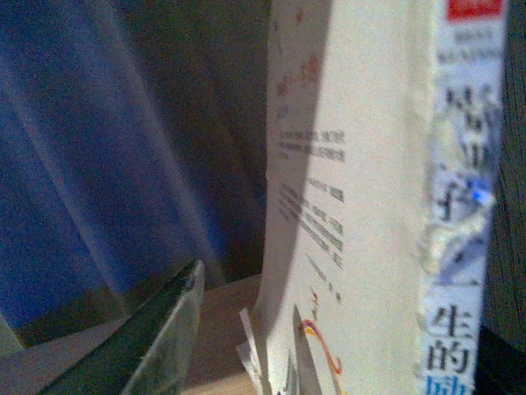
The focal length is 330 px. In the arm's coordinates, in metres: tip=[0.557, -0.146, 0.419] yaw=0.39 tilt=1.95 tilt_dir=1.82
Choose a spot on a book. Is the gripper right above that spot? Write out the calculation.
Book: at (362, 206)
Spot straight below the gripper: (305, 314)
Gap right in the picture ~ 0.018 m
Gap up in the picture ~ -0.030 m (as if seen from straight overhead; perspective puts the point's pixel above the landing spot)
Picture right, in the arm's axes = (cos(yaw), sin(yaw)) = (cos(0.39), sin(0.39)) = (0.925, 0.380)
Picture up, in the arm's axes = (-sin(yaw), cos(yaw)) = (-0.380, 0.925)
Move = gap right * picture right + gap up * picture up = 0.018 * (0.925, 0.380) + (-0.030) * (-0.380, 0.925) = (0.028, -0.021) m
New position = tip + move = (0.557, -0.146) + (0.028, -0.021) = (0.585, -0.167) m
Distance to move = sqrt(0.028**2 + (-0.021)**2) = 0.035 m
Lined up (within 0.02 m)? 0.035 >= 0.02, so no
